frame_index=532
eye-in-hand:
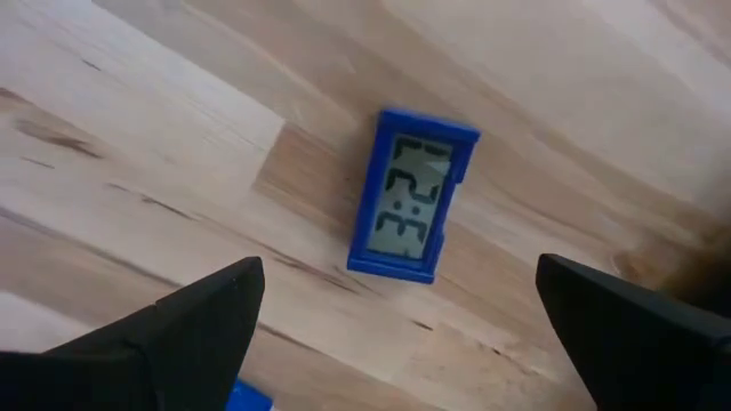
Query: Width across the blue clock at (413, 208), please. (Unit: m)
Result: 0.035
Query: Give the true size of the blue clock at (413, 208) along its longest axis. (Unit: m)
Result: 0.067
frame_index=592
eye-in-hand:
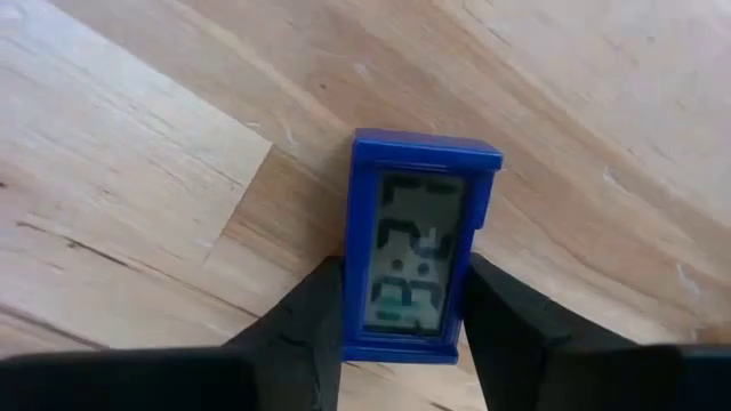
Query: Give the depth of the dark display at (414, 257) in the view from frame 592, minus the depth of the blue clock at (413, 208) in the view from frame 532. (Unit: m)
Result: -0.053
